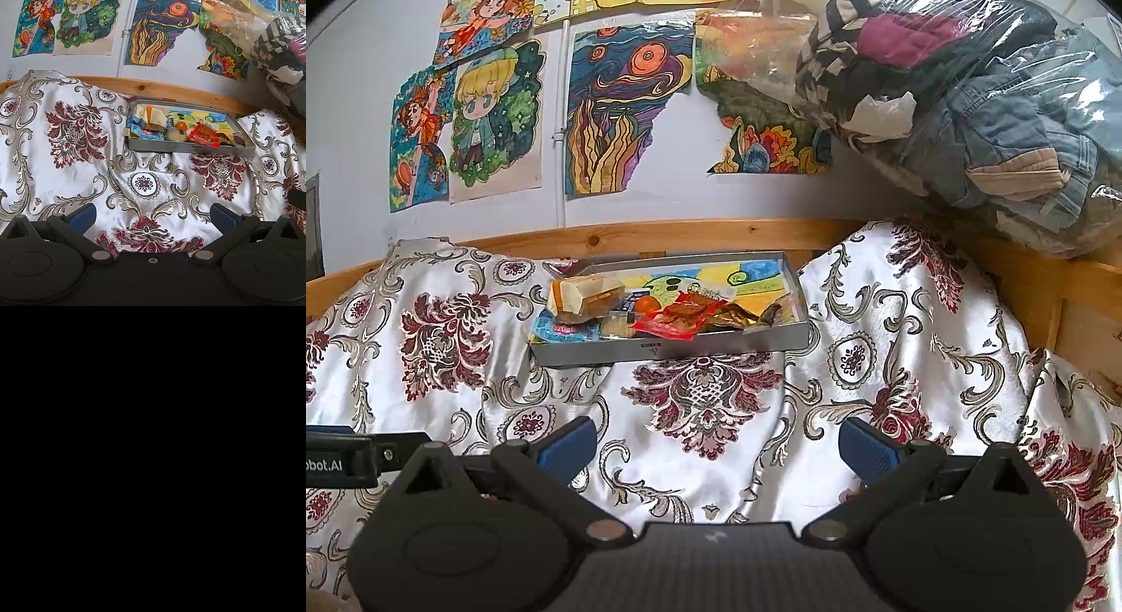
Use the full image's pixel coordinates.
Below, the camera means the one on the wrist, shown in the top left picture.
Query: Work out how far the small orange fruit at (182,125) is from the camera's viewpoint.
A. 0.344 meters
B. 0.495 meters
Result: B. 0.495 meters
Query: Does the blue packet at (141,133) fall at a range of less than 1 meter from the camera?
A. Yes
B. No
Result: A. Yes
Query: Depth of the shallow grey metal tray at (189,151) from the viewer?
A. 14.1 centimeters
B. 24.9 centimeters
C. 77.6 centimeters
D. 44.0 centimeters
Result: D. 44.0 centimeters
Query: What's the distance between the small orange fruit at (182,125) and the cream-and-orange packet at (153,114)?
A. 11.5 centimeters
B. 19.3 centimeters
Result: A. 11.5 centimeters
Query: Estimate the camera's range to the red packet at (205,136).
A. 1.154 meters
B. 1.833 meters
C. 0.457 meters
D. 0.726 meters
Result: C. 0.457 meters
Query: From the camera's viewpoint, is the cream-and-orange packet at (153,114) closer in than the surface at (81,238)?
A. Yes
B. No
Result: B. No
